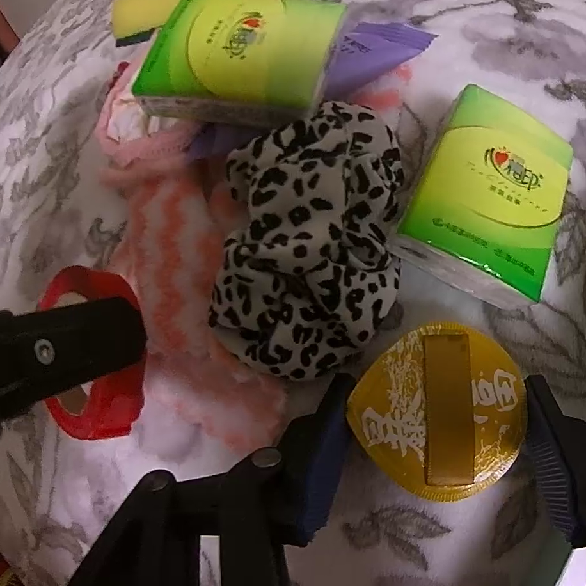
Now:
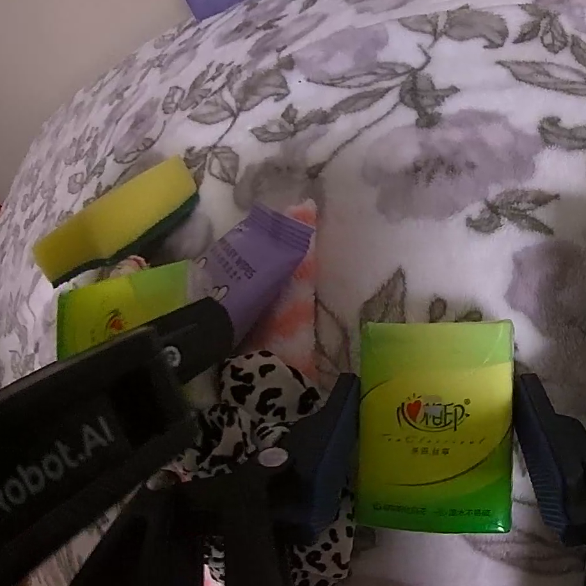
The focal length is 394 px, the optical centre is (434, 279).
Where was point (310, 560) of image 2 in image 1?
[349, 301]
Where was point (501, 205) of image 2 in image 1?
[573, 87]
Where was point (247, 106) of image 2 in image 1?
out of view
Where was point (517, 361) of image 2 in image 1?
[569, 191]
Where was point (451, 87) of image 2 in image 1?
[547, 4]
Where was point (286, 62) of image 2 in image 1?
out of view
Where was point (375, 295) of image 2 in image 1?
hidden
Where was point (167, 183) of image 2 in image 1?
out of view
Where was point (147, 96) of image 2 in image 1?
out of view
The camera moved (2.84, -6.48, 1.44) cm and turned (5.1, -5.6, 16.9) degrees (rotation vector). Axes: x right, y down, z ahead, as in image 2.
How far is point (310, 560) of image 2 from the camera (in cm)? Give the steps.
Same point in image 1: (349, 301)
Lens distortion: too large to triangulate
Depth by eye ≈ 9.2 cm
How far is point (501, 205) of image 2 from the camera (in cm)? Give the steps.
Same point in image 1: (573, 87)
Lens distortion: too large to triangulate
Depth by eye ≈ 14.9 cm
